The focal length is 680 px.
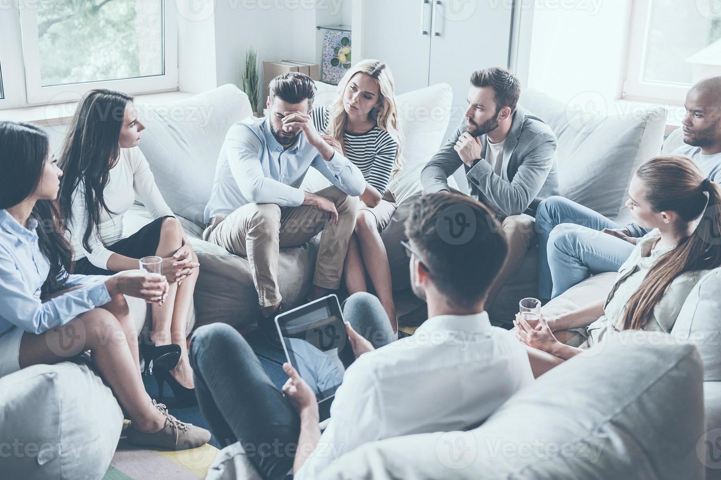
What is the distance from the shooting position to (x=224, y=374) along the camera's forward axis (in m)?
1.37

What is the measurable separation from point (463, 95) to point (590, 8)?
0.82m

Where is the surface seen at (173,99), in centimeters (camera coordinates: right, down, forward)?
(-111, -83, 404)

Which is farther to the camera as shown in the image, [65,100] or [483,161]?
[65,100]

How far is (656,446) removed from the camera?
2.94 ft

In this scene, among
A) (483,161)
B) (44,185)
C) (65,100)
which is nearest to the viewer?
(44,185)

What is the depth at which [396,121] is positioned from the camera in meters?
2.95

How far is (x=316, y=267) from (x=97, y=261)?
0.81 meters

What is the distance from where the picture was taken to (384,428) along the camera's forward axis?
3.47 ft

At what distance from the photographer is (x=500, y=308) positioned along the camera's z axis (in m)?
2.71

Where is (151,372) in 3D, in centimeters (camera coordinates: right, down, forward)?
(-72, 45, 233)

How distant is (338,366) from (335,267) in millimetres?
1049

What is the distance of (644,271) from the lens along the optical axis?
5.72 feet

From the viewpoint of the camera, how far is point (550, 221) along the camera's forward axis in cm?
261

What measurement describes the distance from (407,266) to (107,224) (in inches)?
45.3

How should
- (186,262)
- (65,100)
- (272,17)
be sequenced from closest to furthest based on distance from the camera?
1. (186,262)
2. (65,100)
3. (272,17)

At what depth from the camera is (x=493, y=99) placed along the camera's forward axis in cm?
261

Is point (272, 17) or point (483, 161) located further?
point (272, 17)

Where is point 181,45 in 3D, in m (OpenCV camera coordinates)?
(-1.11, -1.20, 4.20)

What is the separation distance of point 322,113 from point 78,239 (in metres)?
1.24

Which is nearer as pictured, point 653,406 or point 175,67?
point 653,406

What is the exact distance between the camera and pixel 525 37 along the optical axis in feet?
11.9

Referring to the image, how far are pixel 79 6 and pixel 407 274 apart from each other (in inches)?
92.4
